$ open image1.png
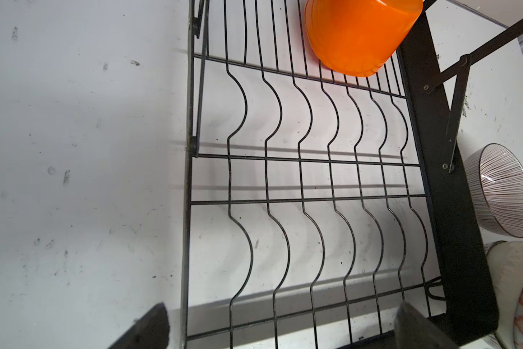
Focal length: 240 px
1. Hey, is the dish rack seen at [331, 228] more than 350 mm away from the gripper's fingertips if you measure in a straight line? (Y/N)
N.
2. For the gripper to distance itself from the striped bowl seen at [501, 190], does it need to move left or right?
Left.
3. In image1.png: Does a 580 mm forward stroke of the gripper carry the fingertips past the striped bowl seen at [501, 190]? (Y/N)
Y.
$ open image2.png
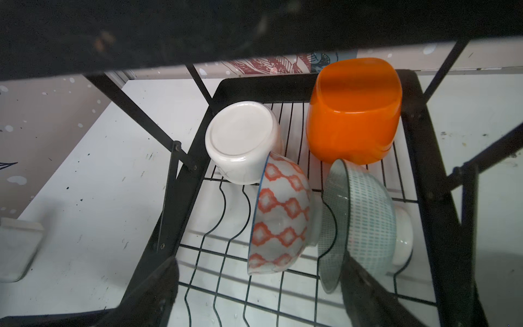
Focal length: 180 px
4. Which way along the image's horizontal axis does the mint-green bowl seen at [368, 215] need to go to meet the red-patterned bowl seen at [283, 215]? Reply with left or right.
Left.
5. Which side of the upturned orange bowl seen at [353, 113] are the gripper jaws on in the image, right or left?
Left.
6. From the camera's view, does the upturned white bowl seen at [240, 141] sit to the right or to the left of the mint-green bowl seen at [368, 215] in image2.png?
Left.
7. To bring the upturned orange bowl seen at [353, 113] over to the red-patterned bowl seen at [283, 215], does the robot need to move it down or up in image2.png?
Down.
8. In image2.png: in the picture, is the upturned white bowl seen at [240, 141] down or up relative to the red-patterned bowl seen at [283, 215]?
Up.
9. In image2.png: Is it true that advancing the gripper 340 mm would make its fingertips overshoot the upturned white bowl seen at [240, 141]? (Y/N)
Y.
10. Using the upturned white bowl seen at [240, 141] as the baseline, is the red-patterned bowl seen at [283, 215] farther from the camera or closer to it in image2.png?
Closer.
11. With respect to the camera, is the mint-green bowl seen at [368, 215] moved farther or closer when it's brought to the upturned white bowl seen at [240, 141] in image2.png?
Farther.
